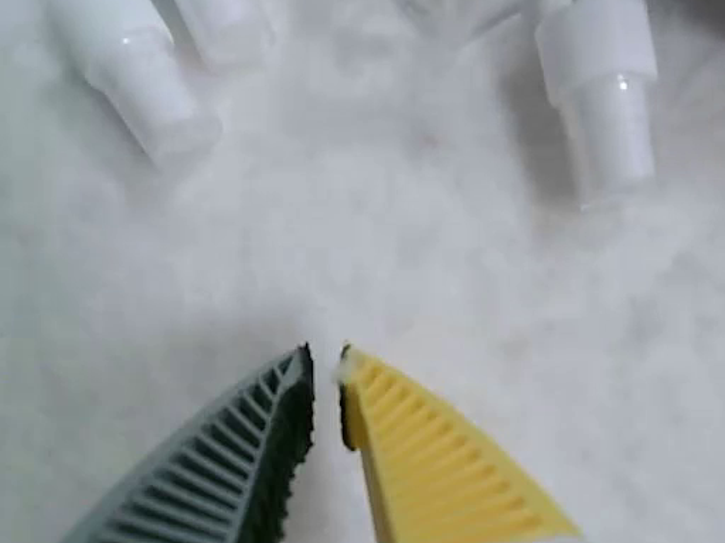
distance from camera to pixel (104,273)? A rough figure will do. Tell me briefly. Answer: 16 centimeters, roughly.
Work out how far pixel (555,85) is from pixel (142,349). A rough figure will do. Tell me briefly. Answer: Straight line: 11 centimeters.
Estimate the camera's range to pixel (208,43). A rough figure will do. Tell me briefly. Answer: 16 centimeters or so.
Please report the distance between the lens and pixel (3,43). A rough figure will do. Answer in a sentence. Answer: That's 17 centimeters.
How far does pixel (695,519) lie from the point of view of this shot? A rough figure will do. Tell me briefly. Answer: Roughly 14 centimeters from the viewpoint.
Give me the depth of pixel (94,316). A rough figure will do. Tell me briefly. Answer: Looks like 16 centimeters.
